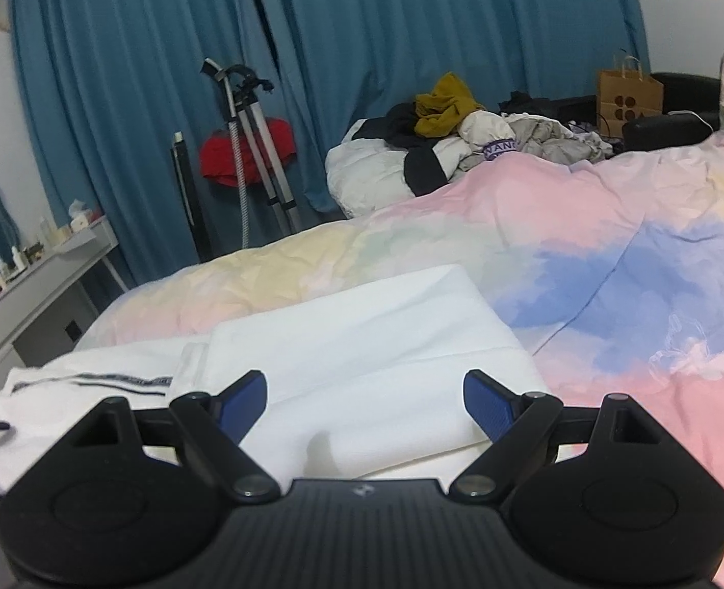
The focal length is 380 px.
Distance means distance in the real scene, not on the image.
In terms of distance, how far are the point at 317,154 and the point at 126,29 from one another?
1.16 metres

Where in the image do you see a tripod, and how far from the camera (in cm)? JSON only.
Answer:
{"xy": [253, 138], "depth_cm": 137.8}

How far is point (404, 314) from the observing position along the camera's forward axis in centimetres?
32.2

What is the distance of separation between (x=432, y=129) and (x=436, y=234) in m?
0.76

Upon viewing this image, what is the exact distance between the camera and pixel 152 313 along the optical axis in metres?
0.55

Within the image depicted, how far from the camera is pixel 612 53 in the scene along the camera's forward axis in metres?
1.25

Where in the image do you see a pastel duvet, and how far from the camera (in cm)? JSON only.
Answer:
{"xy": [615, 276], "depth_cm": 34.5}

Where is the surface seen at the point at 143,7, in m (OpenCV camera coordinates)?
(-1.005, -1.301, 1.126)

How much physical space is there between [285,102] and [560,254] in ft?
4.51

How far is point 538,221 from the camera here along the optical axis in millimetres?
437

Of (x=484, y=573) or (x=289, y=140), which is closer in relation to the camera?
(x=484, y=573)

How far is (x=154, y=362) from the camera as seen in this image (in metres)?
0.39

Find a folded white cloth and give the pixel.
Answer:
(360, 347)

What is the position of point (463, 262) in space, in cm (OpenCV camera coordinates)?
(11.7, -3.7, 42.6)

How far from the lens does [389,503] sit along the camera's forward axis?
53mm

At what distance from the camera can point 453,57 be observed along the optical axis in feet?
4.33

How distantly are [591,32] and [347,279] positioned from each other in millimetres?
1777

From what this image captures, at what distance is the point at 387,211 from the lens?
0.61 meters

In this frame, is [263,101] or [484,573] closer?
[484,573]

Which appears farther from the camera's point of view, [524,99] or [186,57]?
[186,57]
